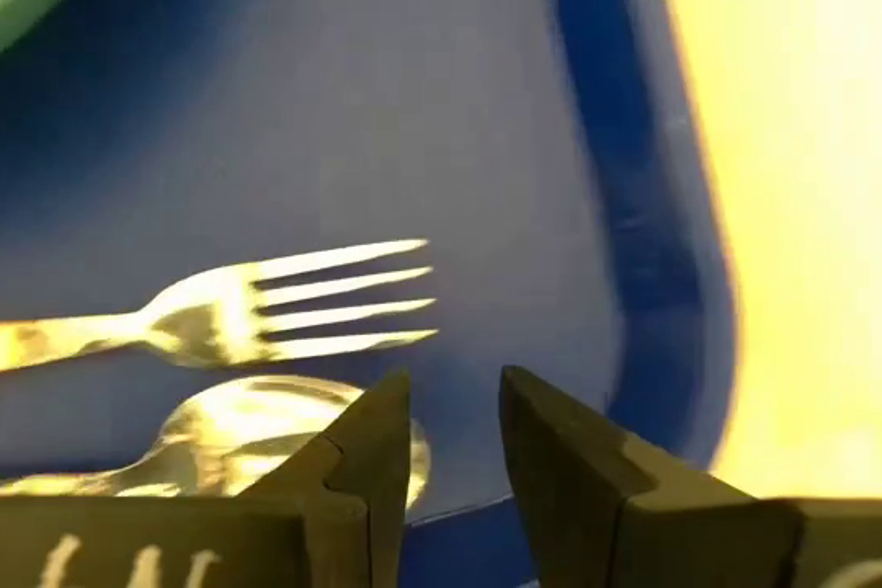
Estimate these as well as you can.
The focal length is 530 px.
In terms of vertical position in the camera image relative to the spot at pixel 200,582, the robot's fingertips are further up.
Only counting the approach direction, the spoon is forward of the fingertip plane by 0.012 metres.
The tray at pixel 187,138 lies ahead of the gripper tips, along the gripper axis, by 0.041 metres.
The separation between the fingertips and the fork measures 0.064 metres.
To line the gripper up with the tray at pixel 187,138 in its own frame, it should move 0.064 metres left and 0.047 metres up.
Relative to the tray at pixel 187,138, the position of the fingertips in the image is lower.
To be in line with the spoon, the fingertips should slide 0.046 metres left.
